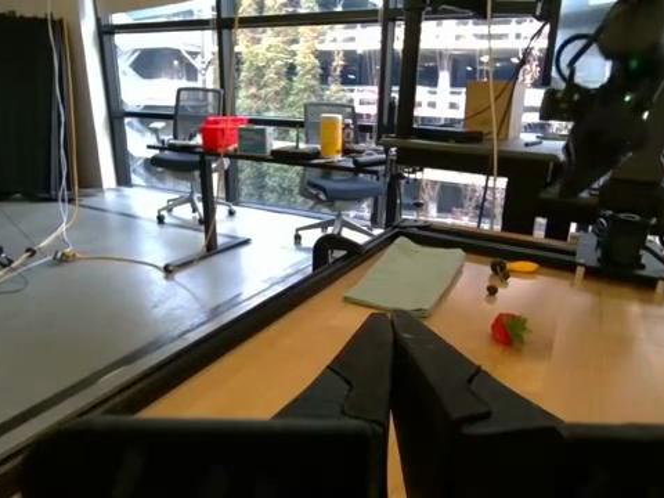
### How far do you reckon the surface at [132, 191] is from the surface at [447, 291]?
around 4.00m

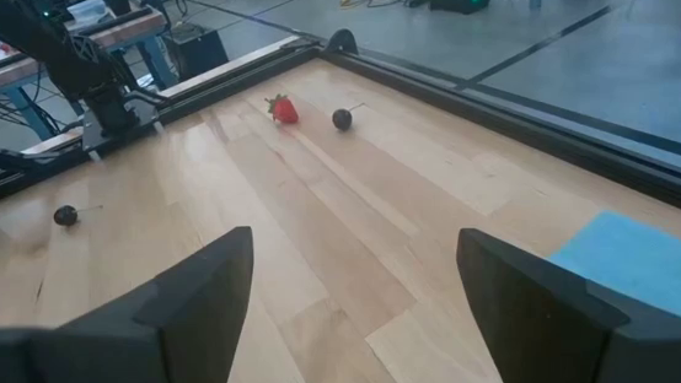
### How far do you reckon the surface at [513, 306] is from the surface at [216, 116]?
around 0.61m

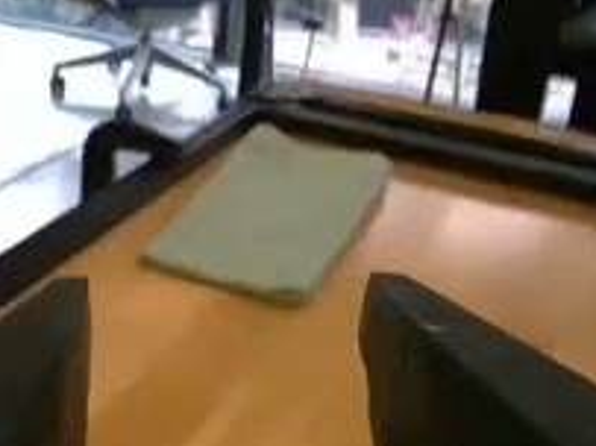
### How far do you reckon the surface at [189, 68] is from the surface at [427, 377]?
around 3.47m

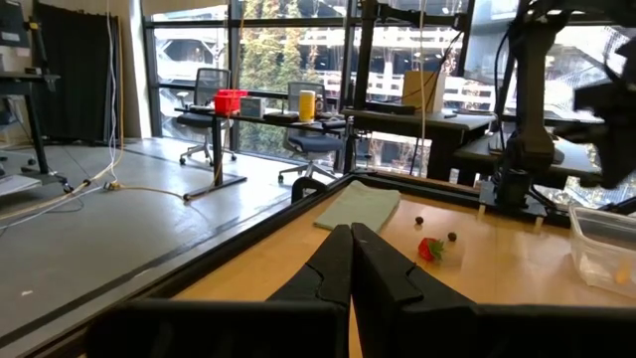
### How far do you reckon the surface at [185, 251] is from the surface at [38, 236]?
around 0.85m

